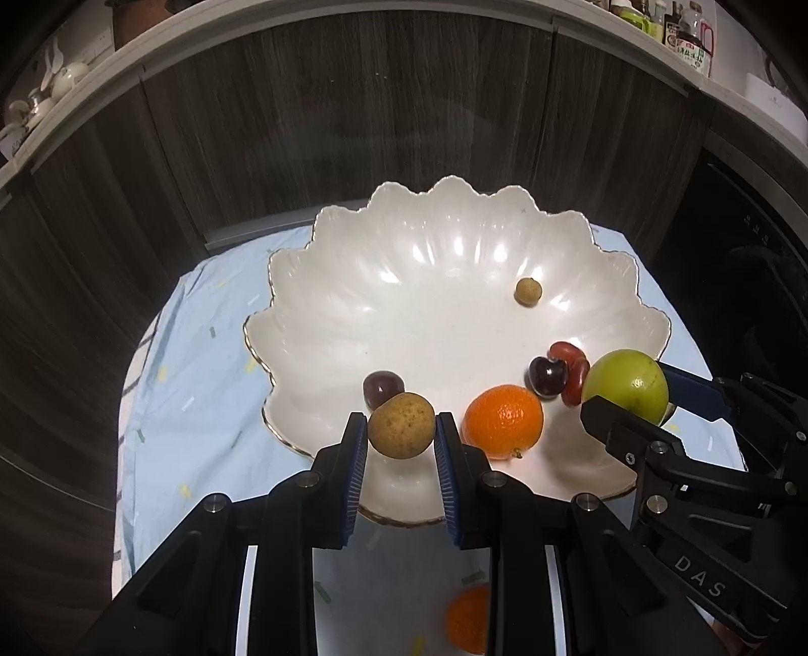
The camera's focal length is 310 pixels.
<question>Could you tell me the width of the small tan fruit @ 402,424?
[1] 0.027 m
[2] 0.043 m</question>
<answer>1</answer>
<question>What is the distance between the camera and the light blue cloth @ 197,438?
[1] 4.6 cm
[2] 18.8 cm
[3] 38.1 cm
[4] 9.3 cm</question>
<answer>2</answer>
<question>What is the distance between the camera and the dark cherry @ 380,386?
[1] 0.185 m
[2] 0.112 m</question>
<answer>1</answer>
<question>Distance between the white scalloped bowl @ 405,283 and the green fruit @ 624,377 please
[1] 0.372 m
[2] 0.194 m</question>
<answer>2</answer>
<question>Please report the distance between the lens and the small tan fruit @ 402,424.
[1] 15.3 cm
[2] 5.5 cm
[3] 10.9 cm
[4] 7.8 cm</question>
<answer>3</answer>
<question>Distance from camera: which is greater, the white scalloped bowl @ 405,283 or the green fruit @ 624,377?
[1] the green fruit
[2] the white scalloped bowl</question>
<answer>2</answer>
